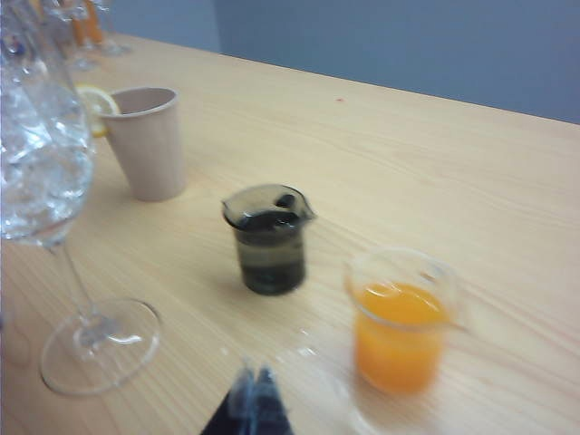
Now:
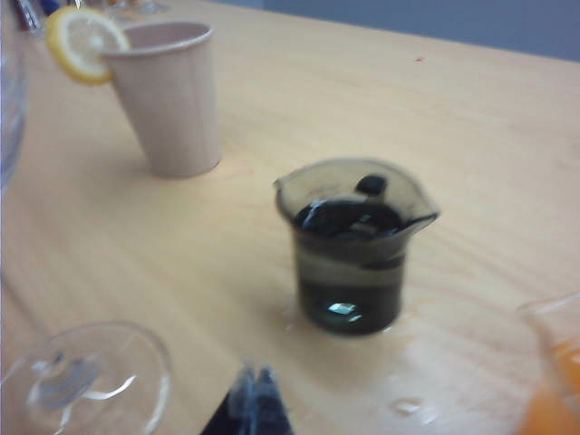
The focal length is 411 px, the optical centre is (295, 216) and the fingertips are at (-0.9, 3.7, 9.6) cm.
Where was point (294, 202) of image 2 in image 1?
[235, 214]
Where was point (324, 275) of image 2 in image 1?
[256, 259]
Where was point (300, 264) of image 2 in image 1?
[241, 254]
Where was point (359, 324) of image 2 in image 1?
[278, 288]
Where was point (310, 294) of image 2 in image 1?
[248, 273]
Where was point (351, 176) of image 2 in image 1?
[272, 195]
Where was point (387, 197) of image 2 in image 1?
[294, 208]
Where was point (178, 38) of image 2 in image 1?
[154, 103]
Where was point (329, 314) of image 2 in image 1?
[260, 283]
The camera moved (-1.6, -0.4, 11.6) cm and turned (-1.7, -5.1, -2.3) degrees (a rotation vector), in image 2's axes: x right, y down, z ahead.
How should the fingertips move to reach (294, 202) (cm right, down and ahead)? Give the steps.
Same point in image 1: (235, 214)
Lens distortion: small
With the camera's turn undone = (235, 214) rotated by (1.7, 5.1, 2.3) degrees = (272, 200)
Shift in x = 272 - 294 = -22 px
Pixels from centre = 272 - 295 = -23 px
Depth = (focal length × move right - pixels from centre × move ahead) / shift = (411 × (-1.6) - (-23) × 11.6) / (-22) = (-657.6 - (-266.8)) / (-22) = -390.8 / (-22) = 17.8 cm
Right of the camera = (x - centre x) × depth / focal length = (294 - 295) × 17.8 / 411 = 0.0 cm
Down from the camera = (y - centre y) × depth / focal length = (202 - 216) × 17.8 / 411 = -0.6 cm
Offset = (right, down, depth) - fingertips = (0.0, -0.6, 17.8) - (-0.9, 3.7, 9.6) = (0.9, -4.3, 8.2) cm
Between the fingers? no
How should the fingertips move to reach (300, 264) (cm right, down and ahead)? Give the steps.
Same point in image 1: (241, 254)
Lens distortion: small
With the camera's turn undone = (241, 254) rotated by (1.7, 5.1, 2.3) degrees = (277, 240)
Shift in y = 240 - 264 = -24 px
Pixels from centre = 240 - 216 = 24 px
Depth = (focal length × move down - pixels from centre × move ahead) / shift = (411 × (-0.4) - 24 × 11.6) / (-24) = (-164.4 - 278.4) / (-24) = -442.8 / (-24) = 18.4 cm
Right of the camera = (x - centre x) × depth / focal length = (300 - 295) × 18.4 / 411 = 0.2 cm
Down from the camera = (y - centre y) × depth / focal length = (264 - 216) × 18.4 / 411 = 2.1 cm
Offset = (right, down, depth) - fingertips = (0.2, 2.1, 18.4) - (-0.9, 3.7, 9.6) = (1.1, -1.6, 8.8) cm
Between the fingers? no
